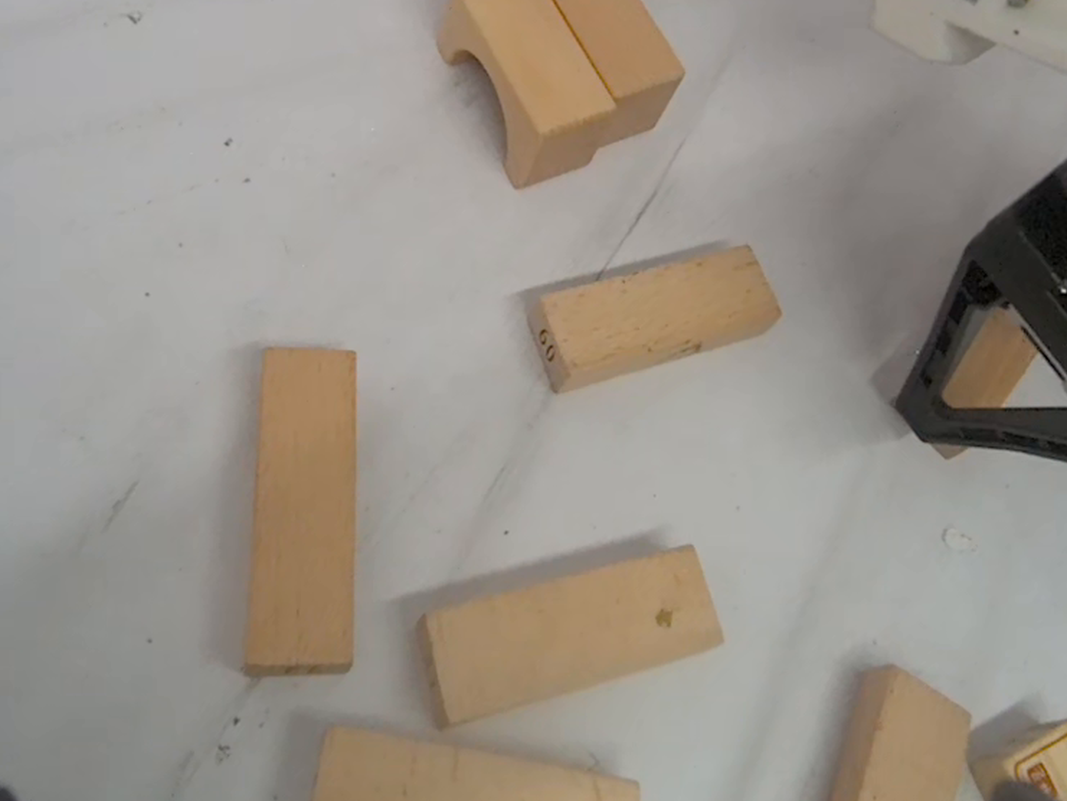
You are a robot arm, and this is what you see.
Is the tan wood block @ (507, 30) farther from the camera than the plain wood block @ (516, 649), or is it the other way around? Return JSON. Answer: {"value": "tan wood block"}
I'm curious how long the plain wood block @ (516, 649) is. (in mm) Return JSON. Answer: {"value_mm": 75}
